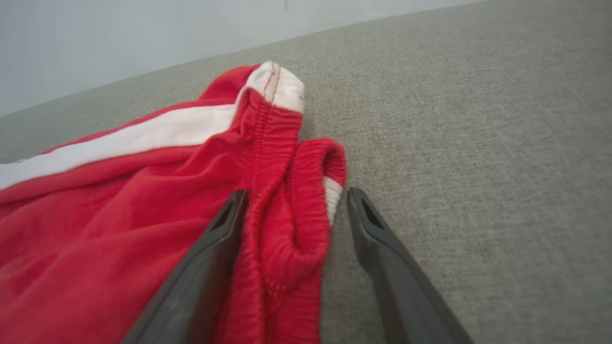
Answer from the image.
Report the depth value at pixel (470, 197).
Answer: Somewhere near 0.091 m.
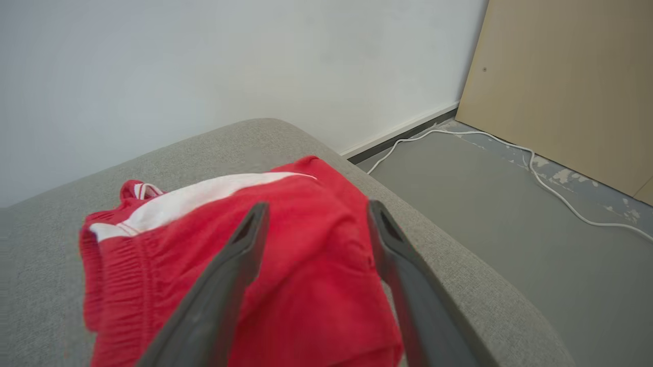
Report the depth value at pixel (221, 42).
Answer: Somewhere near 0.457 m.
